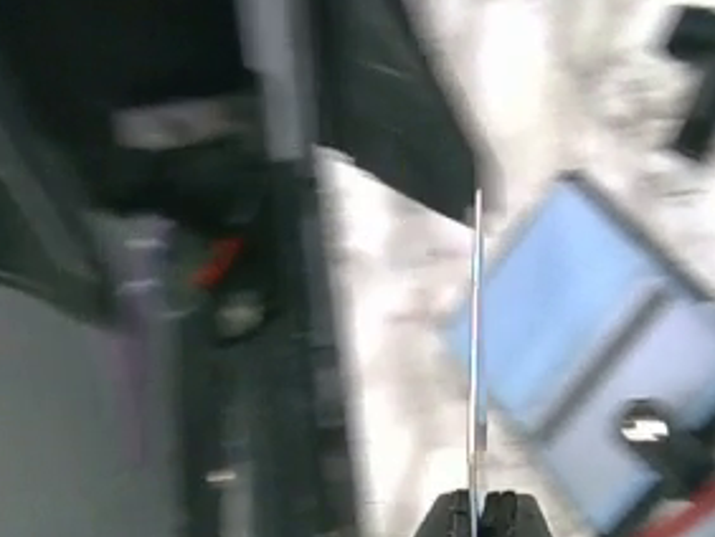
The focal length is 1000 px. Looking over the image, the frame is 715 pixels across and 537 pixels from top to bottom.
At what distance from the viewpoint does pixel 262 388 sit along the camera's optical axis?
59.9 centimetres

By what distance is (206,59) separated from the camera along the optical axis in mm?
283

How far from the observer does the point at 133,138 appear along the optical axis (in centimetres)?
27.3

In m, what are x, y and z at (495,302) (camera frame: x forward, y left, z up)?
(0.466, -0.065, -0.016)

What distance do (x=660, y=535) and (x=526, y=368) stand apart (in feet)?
0.356

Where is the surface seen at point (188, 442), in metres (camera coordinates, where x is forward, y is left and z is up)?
(0.637, 0.103, -0.109)

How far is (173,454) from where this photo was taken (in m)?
0.646

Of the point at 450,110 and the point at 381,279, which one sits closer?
the point at 450,110

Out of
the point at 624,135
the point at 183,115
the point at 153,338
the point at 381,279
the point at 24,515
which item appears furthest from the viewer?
the point at 24,515

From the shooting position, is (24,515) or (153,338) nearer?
(153,338)

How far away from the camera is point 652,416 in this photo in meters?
0.351

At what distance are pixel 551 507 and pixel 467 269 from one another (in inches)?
5.48

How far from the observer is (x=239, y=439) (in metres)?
0.596

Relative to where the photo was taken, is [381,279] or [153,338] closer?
[381,279]

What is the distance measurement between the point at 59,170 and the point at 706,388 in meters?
0.257

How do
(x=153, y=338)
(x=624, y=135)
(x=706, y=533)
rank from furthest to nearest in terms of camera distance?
(x=153, y=338) > (x=624, y=135) > (x=706, y=533)

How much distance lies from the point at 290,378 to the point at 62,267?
0.397m

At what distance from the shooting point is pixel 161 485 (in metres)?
0.643

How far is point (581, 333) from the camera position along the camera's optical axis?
42.1 centimetres

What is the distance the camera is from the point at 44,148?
0.201 m

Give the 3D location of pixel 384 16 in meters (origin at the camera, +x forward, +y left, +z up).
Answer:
(0.242, -0.007, 0.058)

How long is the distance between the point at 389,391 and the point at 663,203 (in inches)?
6.88

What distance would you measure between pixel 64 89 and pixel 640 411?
0.218 m
